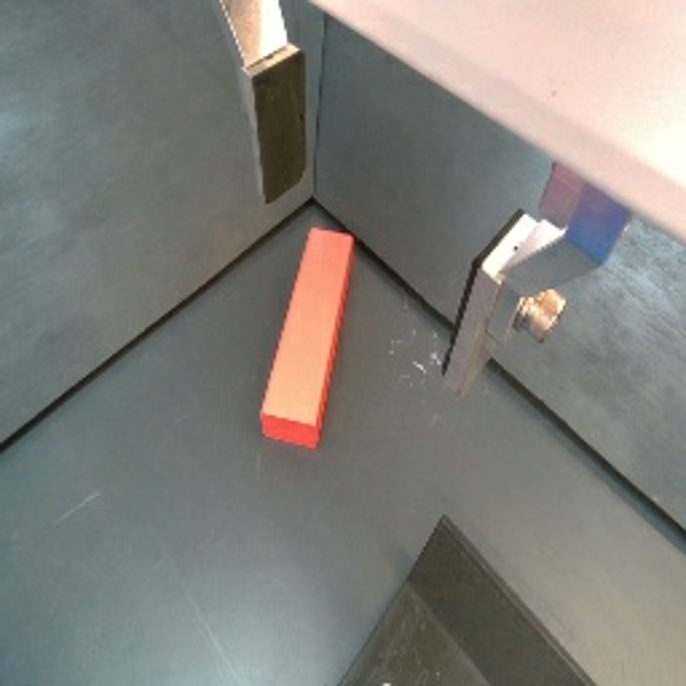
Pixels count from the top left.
Does the block at pixel (293, 405) measure less than 3 centimetres from side to side?
No.
What's the z-distance of the block at pixel (293, 405) from the camera?
Around 29.5 centimetres.
